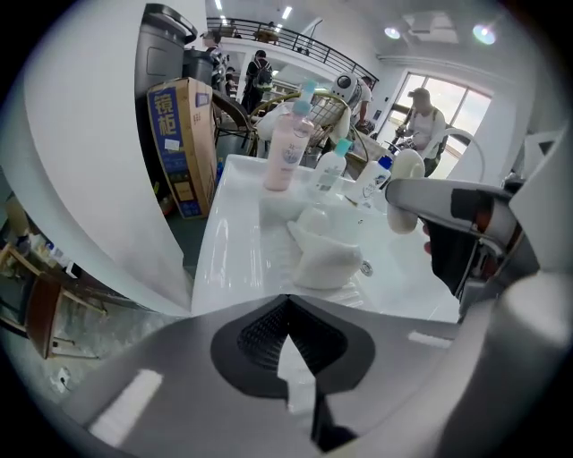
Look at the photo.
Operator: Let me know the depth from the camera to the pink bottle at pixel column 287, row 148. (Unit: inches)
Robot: About 8.0 in from the camera.
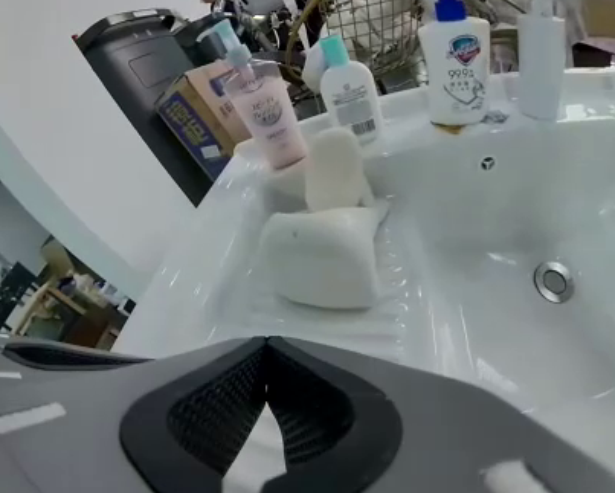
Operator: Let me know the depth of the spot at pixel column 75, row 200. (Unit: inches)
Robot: About 11.0 in from the camera.
